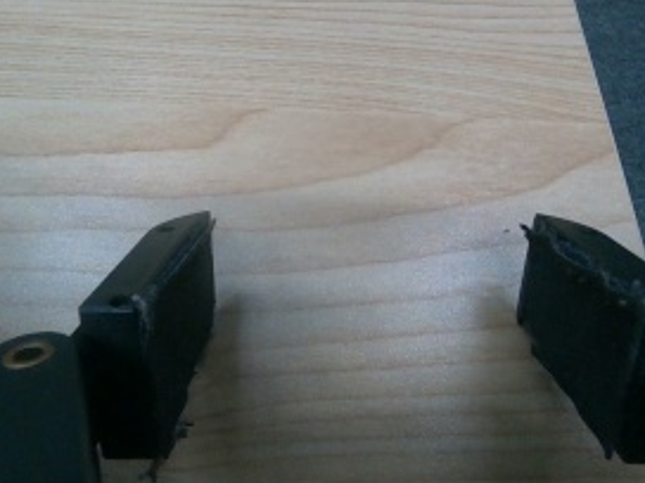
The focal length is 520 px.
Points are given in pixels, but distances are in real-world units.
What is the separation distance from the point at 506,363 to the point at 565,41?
98mm

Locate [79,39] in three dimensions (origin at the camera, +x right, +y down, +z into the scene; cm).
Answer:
(-7.3, -6.1, 15.1)

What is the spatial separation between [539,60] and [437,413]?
10.4 cm

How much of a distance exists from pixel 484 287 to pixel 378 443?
0.045 m

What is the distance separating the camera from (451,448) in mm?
113

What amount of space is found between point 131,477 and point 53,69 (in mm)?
114

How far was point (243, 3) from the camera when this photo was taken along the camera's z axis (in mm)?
157

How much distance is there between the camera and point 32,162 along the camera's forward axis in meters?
0.136

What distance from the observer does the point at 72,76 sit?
0.479 ft

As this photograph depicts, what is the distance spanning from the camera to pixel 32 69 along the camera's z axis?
14.7cm

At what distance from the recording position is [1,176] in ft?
0.440

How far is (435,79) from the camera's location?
0.146 m

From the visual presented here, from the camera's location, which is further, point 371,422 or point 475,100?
point 475,100

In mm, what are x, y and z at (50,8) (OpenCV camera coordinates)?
(-84, -72, 156)

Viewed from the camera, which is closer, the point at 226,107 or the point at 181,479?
the point at 181,479

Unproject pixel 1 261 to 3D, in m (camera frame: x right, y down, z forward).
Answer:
(-0.079, 0.005, 0.126)

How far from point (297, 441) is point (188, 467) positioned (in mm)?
24

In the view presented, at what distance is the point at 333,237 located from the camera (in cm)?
12.9

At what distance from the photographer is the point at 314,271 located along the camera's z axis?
126mm

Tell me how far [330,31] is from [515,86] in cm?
5.6
